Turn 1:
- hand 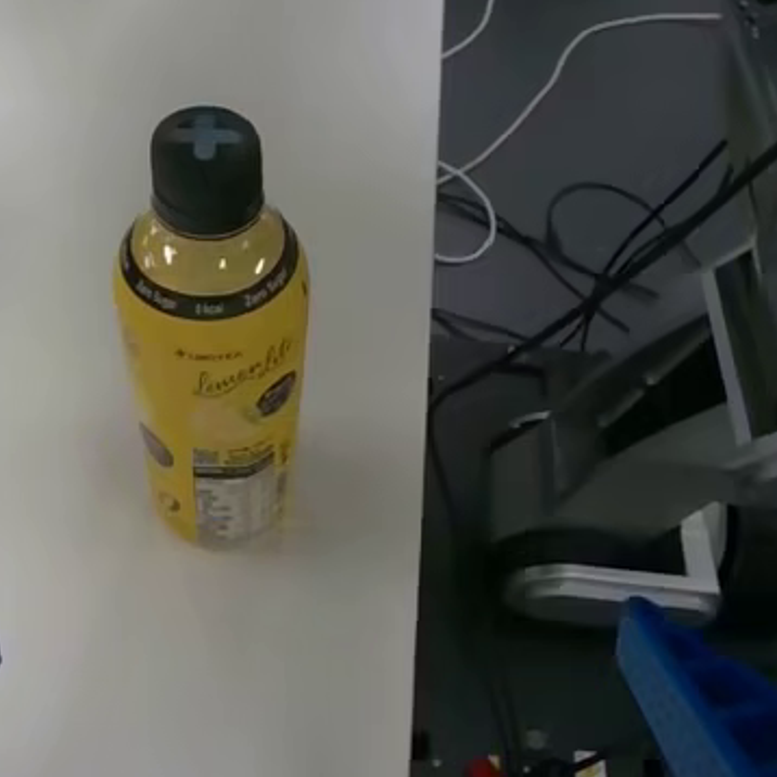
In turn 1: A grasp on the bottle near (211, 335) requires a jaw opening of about 5.9 cm.
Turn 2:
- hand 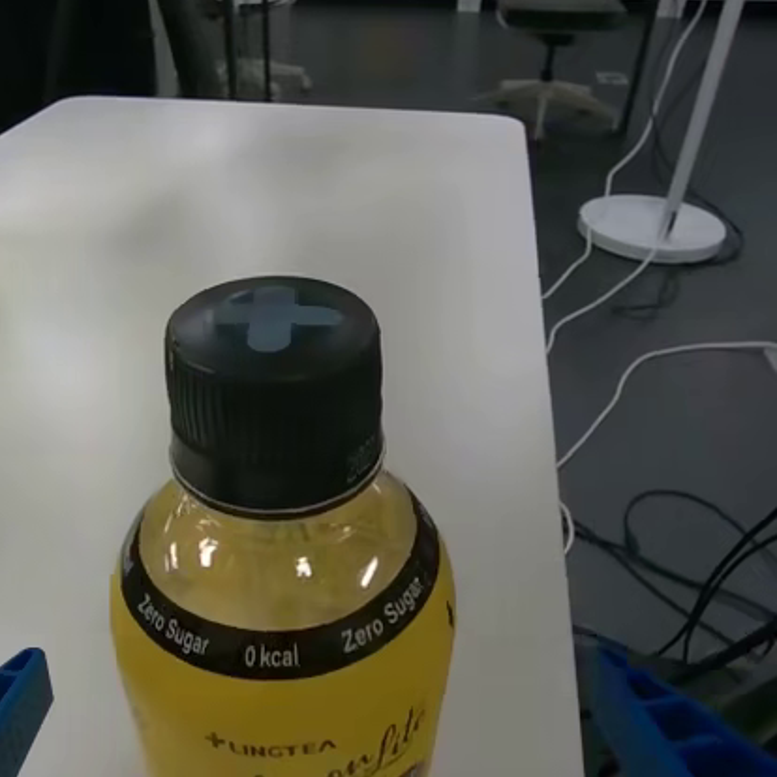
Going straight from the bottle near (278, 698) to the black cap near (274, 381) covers 4.8 cm.
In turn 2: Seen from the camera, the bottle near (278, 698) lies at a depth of 10.9 cm.
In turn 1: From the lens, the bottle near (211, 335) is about 25.1 cm away.
